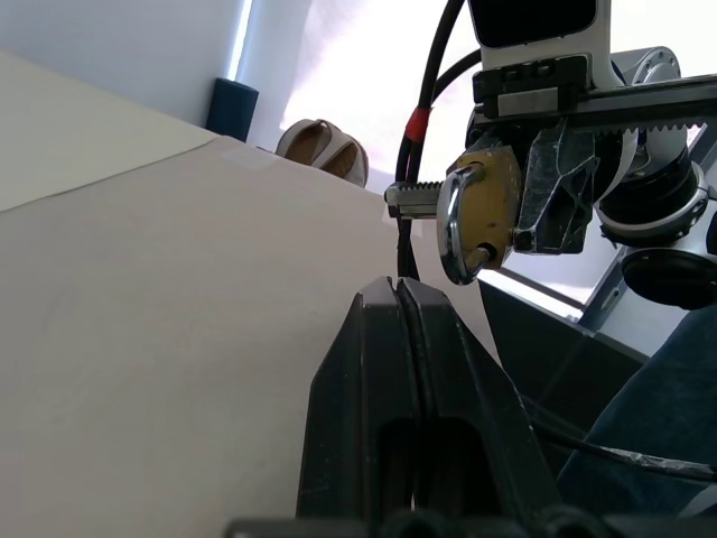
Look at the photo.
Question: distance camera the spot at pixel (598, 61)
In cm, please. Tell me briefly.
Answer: 15.1 cm or so.

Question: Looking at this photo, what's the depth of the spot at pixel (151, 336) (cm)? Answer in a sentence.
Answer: The depth is 24.6 cm.

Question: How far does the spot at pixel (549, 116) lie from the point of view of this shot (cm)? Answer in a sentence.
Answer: That's 13.9 cm.

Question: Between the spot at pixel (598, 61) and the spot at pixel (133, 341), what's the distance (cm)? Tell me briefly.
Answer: Around 24.9 cm.

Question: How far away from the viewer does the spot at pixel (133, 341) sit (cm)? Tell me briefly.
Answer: 23.9 cm or so.

